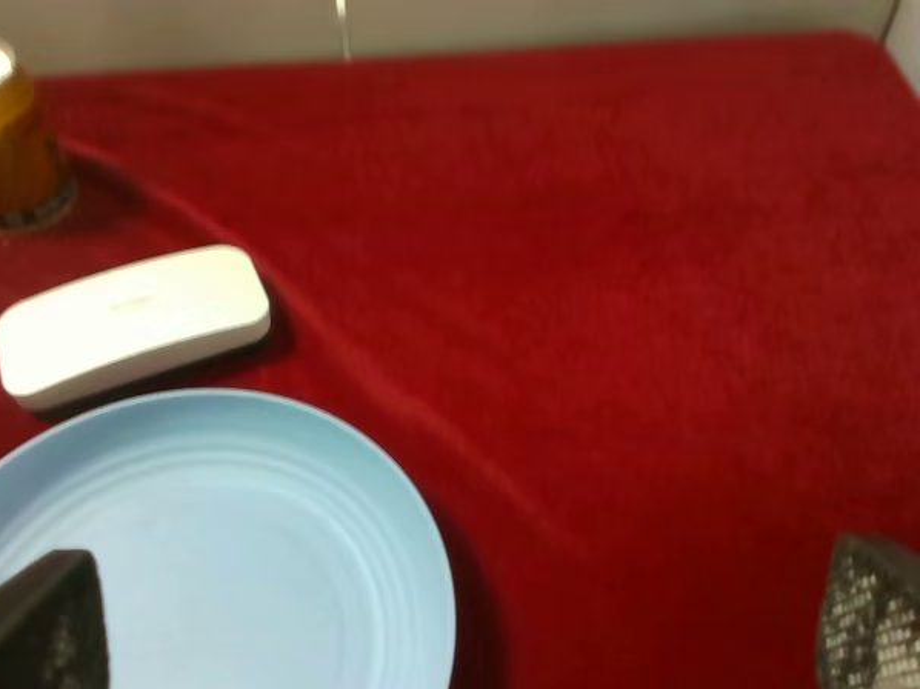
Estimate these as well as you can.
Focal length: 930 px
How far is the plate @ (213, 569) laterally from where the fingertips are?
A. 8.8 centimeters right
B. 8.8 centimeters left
B
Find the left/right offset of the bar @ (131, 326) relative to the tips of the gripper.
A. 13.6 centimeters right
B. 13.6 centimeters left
B
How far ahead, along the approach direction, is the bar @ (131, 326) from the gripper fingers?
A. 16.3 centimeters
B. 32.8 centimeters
B
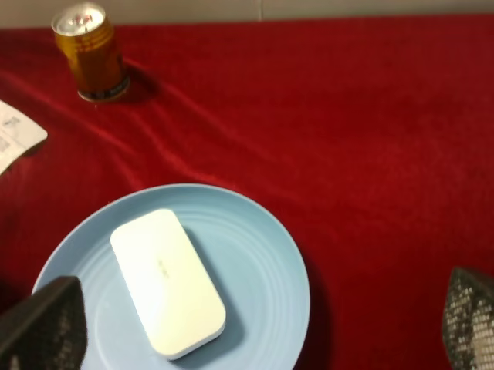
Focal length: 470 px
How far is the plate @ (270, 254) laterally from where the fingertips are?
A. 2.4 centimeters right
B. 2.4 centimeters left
A
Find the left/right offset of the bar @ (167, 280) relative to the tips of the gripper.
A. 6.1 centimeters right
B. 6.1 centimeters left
B
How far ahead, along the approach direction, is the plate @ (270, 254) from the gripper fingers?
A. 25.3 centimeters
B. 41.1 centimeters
A
